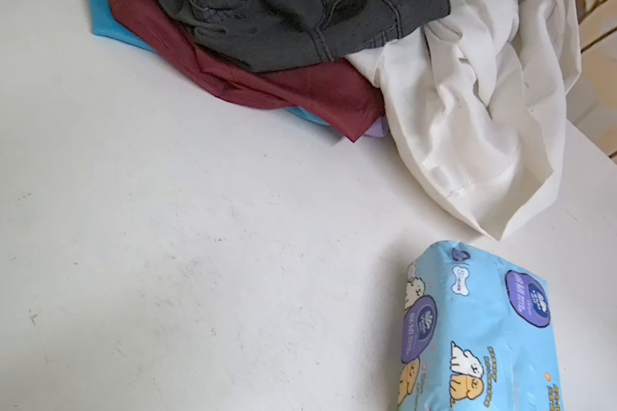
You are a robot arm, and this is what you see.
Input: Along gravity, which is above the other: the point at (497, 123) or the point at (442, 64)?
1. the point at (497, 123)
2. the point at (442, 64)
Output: 2
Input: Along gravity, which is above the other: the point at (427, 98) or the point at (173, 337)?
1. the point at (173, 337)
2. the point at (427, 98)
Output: 2
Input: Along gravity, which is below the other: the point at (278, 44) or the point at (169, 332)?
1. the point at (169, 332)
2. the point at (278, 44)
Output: 1
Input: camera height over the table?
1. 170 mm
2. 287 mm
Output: 2
